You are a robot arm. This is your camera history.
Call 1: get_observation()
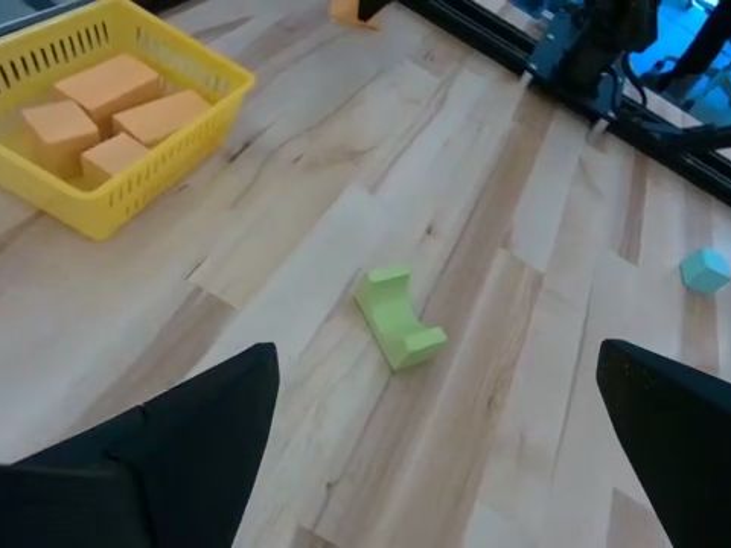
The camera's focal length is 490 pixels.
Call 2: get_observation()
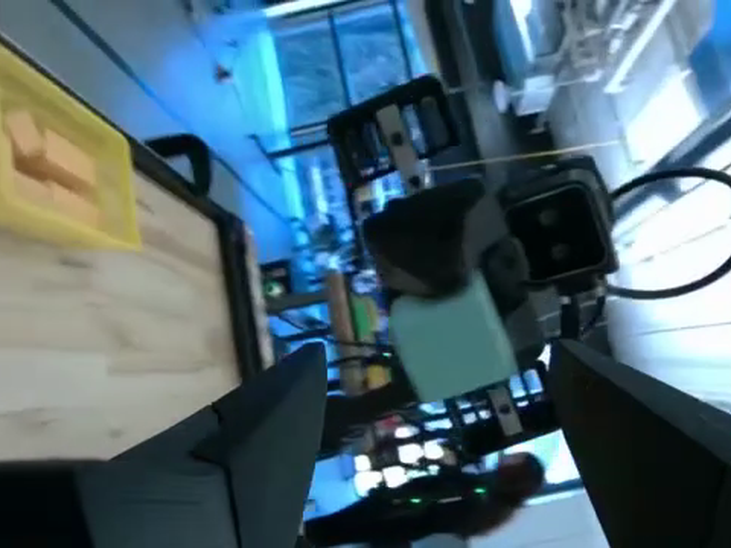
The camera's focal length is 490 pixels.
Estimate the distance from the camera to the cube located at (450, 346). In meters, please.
0.161 m.
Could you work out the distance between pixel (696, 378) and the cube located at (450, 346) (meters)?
4.045 m.
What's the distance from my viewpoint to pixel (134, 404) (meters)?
0.501 m.
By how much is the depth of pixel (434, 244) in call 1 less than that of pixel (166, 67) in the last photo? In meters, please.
2.679 m.
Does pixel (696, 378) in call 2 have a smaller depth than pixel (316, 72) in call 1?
Nope.
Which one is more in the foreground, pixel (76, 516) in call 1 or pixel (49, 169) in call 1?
Pixel (76, 516) in call 1.
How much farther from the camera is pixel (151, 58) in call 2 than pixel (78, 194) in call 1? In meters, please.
2.619 m.
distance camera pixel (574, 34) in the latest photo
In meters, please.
3.756 m.
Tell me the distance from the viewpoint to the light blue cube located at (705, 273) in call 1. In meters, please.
0.448 m.
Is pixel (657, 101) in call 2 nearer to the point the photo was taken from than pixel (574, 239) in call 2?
Nope.
